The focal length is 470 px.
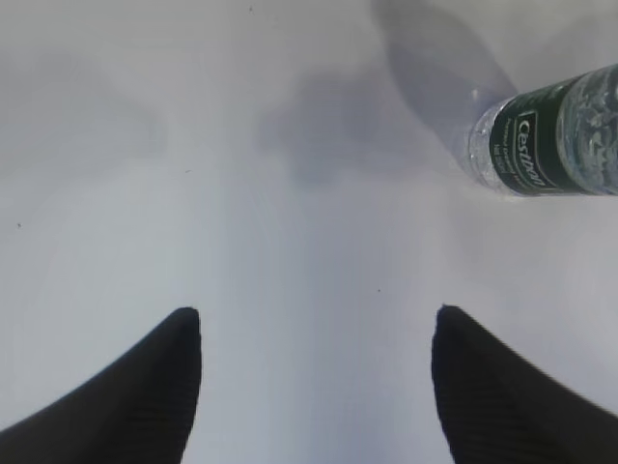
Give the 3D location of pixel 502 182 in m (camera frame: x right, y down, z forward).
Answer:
(0.111, -0.020, 0.275)

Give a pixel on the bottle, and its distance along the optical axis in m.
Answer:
[550,130], 0.225 m

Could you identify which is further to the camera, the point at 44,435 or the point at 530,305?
the point at 530,305

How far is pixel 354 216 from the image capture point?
284mm

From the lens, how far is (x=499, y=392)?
83 millimetres

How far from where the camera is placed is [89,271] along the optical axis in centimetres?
25.5

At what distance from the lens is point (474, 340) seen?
0.324 ft

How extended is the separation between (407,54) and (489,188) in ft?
0.32

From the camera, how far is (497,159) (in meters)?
0.27

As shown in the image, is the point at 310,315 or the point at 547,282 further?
the point at 547,282

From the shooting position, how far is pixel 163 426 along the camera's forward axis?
0.09m

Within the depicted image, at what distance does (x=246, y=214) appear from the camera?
0.888 feet

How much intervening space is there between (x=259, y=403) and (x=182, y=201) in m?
0.12

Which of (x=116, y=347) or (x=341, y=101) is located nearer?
(x=116, y=347)

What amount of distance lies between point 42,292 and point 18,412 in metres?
0.06

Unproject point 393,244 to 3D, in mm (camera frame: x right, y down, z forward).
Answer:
(52, 17, 290)

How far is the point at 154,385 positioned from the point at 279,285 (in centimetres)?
18.8

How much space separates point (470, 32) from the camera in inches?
11.66
